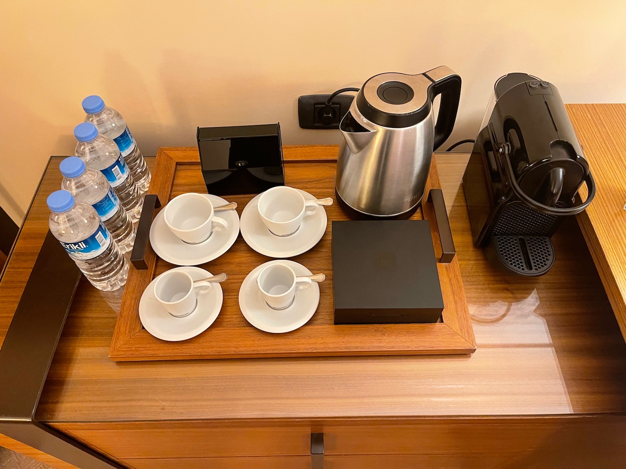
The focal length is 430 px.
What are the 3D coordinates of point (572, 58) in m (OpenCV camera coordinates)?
(0.51, -0.35, 0.84)

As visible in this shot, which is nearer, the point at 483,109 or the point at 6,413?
the point at 6,413

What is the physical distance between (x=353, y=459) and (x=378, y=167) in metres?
0.61

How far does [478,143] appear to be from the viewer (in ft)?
2.61

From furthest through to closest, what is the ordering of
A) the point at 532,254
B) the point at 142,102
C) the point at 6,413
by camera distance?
1. the point at 142,102
2. the point at 532,254
3. the point at 6,413

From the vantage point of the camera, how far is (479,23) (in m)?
0.78

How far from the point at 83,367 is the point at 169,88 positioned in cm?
56

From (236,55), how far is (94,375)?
63cm

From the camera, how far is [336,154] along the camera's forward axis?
0.90m

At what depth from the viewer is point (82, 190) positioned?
2.46 feet

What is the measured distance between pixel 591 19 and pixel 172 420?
0.99 m

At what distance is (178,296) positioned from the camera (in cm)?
72

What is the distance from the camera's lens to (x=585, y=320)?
2.37ft

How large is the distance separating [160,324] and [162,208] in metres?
0.25

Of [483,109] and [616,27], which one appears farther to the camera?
[483,109]

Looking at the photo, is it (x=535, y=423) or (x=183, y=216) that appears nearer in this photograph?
(x=535, y=423)

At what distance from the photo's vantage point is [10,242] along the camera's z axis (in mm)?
1288

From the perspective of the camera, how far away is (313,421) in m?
0.64

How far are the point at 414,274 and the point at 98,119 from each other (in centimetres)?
66

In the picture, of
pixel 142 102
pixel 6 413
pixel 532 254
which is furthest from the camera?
pixel 142 102

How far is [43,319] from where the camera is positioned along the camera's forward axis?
72cm

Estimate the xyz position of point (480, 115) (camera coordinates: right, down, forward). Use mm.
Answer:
(378, -268, 962)

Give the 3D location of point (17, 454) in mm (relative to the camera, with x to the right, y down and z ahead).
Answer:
(-902, 671, 1302)
